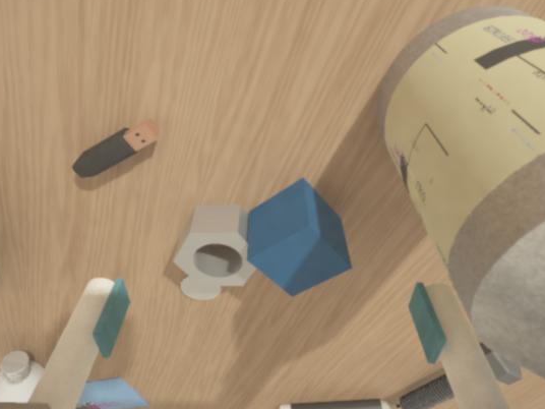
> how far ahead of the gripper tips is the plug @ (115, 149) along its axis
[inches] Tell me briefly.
The plug @ (115, 149): 1.9 in.
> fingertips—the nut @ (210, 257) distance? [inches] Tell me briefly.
It measures 2.9 in.
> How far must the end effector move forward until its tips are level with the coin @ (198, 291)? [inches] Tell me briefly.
The coin @ (198, 291) is 2.5 in ahead.
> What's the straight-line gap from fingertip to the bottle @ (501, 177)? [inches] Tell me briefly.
approx 3.2 in
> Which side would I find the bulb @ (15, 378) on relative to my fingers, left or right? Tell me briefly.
Easy: left.
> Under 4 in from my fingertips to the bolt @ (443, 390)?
No.
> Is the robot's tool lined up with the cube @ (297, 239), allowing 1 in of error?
Yes.
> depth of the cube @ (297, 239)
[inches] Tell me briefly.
6.1 in or so.
